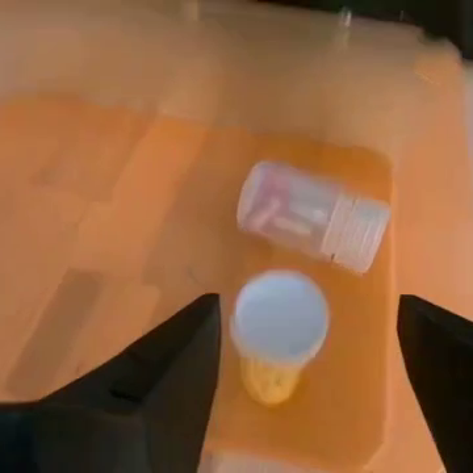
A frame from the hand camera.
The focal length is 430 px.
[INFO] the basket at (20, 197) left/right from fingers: left 13.8 centimeters
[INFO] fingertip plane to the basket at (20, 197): 10.9 centimeters
